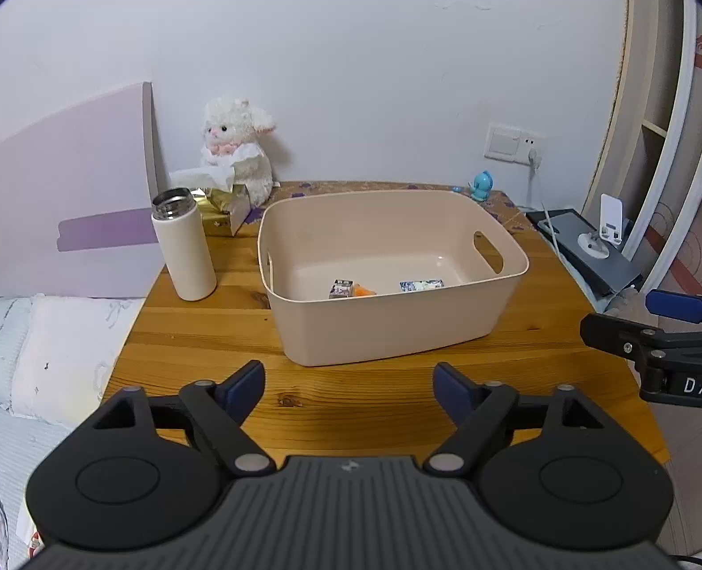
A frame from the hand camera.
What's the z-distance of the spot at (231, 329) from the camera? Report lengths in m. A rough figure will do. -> about 0.40 m
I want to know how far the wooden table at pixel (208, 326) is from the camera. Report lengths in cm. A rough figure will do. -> about 40 cm
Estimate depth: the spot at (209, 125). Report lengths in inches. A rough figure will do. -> about 21 in
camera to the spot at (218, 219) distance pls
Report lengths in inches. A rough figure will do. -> about 21 in
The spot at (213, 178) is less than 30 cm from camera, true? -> no
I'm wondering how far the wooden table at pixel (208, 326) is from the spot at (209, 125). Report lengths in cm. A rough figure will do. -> about 39 cm
